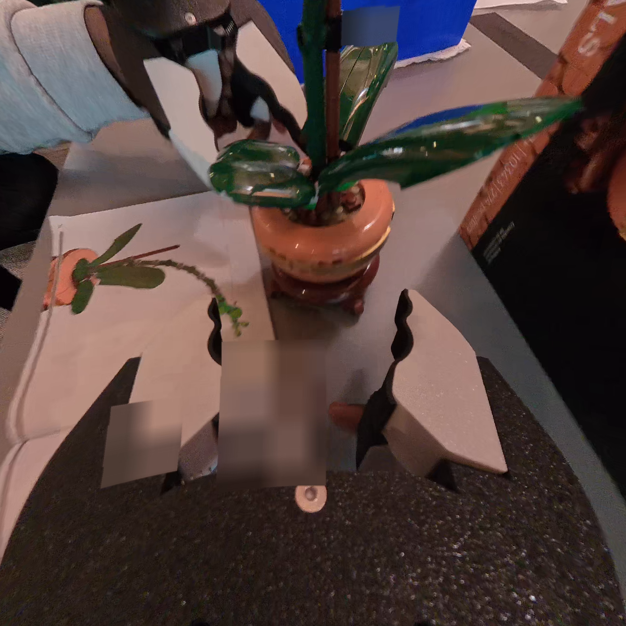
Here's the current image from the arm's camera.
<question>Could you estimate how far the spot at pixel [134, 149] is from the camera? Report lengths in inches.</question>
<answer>12.0in</answer>
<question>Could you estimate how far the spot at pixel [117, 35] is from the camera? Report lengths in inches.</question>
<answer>6.2in</answer>
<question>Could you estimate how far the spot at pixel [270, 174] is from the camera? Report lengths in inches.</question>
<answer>4.6in</answer>
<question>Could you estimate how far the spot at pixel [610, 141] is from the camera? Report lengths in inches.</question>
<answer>4.2in</answer>
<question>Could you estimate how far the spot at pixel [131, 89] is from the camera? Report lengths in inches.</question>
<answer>6.3in</answer>
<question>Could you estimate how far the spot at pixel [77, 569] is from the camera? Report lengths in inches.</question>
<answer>1.7in</answer>
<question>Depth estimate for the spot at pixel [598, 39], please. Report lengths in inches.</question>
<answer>4.1in</answer>
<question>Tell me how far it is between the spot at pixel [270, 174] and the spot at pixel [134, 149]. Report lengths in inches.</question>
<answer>11.6in</answer>
